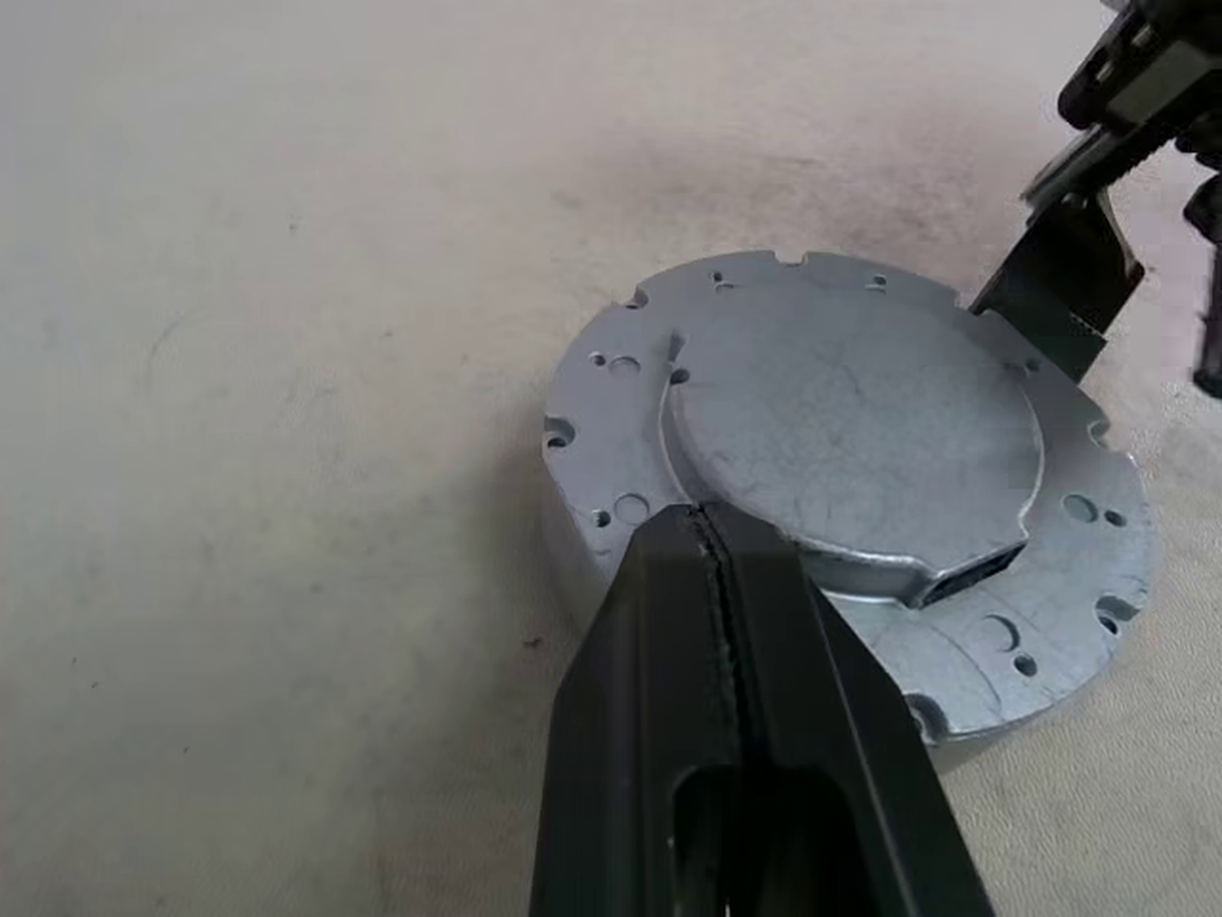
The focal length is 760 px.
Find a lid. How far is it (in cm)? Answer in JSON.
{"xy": [860, 430], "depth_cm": 11.8}
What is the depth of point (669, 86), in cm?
25.6
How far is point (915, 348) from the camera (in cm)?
13.2
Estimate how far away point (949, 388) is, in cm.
12.6
